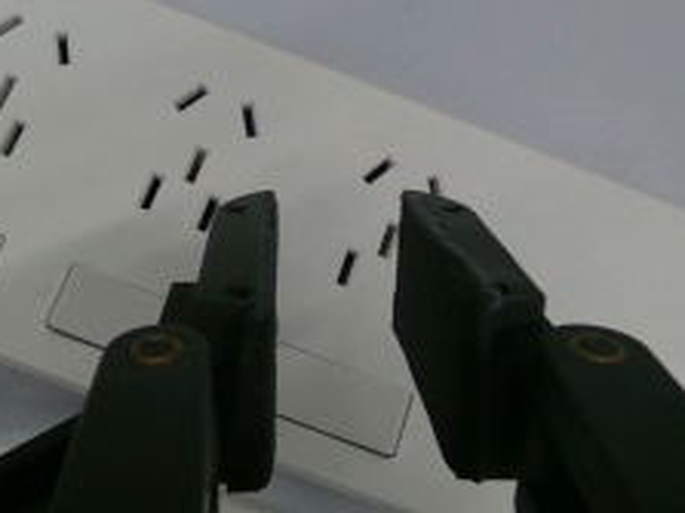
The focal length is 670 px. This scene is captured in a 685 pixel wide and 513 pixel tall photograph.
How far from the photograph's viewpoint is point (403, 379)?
136mm

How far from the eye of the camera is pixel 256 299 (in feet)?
0.258

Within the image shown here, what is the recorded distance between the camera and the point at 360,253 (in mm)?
141

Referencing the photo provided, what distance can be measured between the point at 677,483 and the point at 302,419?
0.265 feet

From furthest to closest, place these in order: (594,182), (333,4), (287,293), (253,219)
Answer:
(333,4)
(594,182)
(287,293)
(253,219)

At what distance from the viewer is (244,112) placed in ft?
0.471

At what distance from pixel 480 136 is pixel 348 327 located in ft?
0.176

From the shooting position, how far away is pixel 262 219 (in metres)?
0.096

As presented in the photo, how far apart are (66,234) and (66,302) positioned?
14mm

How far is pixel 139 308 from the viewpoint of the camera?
12.8cm

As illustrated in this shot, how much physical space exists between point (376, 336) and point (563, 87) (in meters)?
0.099

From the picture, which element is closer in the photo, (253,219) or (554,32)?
(253,219)

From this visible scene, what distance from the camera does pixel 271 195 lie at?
0.104 meters

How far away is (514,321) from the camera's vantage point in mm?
79

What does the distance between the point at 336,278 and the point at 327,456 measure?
0.116 ft

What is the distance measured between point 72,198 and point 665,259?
0.130 m

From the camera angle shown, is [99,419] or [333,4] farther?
[333,4]

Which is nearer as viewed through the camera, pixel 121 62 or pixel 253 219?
pixel 253 219

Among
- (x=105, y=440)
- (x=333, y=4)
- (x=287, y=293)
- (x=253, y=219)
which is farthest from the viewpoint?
(x=333, y=4)

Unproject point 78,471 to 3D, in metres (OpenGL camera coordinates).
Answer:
(-0.023, -0.019, -0.056)

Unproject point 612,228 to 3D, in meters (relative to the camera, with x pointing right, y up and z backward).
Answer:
(0.060, 0.006, -0.154)

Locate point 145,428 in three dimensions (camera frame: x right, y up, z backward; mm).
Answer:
(-18, -16, -61)

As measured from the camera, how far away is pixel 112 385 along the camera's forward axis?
66 mm
